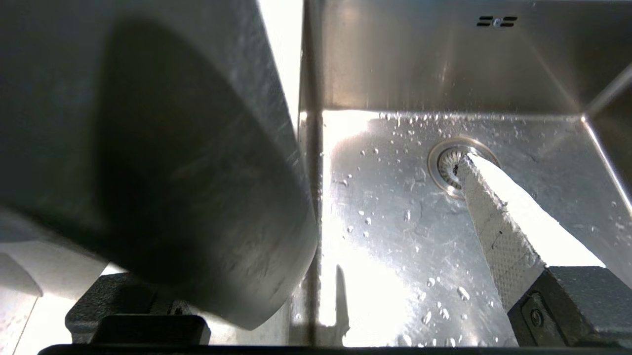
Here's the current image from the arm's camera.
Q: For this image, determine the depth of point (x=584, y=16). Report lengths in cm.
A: Roughly 38.9 centimeters
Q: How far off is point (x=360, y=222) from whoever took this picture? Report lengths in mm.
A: Roughly 460 millimeters
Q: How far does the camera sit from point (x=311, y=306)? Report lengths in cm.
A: Roughly 40.8 centimeters
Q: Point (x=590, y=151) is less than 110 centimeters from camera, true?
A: Yes
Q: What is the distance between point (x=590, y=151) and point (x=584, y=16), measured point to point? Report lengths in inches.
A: Roughly 9.1 inches
